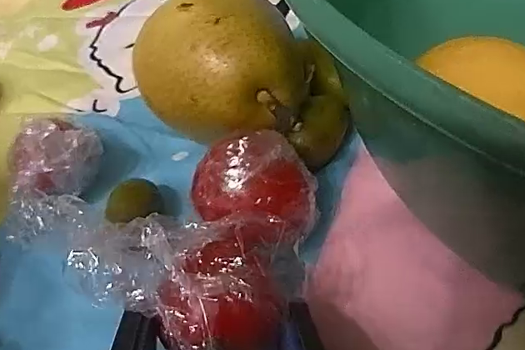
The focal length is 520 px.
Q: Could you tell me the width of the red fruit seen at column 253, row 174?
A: around 3 centimetres
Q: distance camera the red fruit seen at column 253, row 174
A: around 13 centimetres
